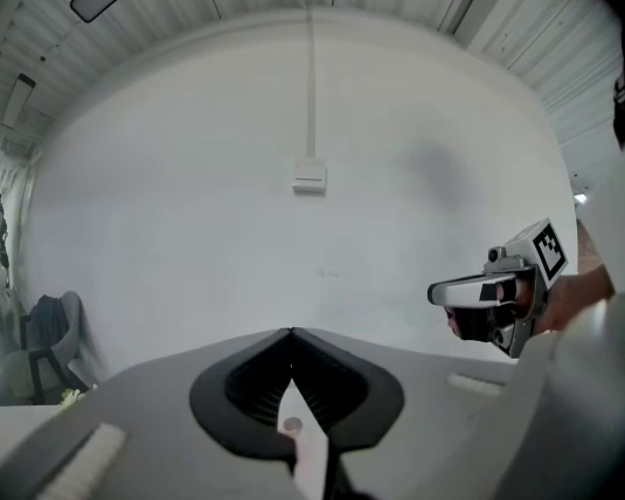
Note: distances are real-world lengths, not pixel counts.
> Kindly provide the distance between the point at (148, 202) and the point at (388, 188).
~31.8 inches
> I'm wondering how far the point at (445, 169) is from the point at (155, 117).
~45.8 inches
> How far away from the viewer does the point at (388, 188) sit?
~19.2 inches
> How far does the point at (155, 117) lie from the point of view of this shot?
~18.6 inches
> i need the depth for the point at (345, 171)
~19.1 inches
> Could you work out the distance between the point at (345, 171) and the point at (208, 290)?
~21.1 inches
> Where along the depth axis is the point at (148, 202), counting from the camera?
~18.3 inches
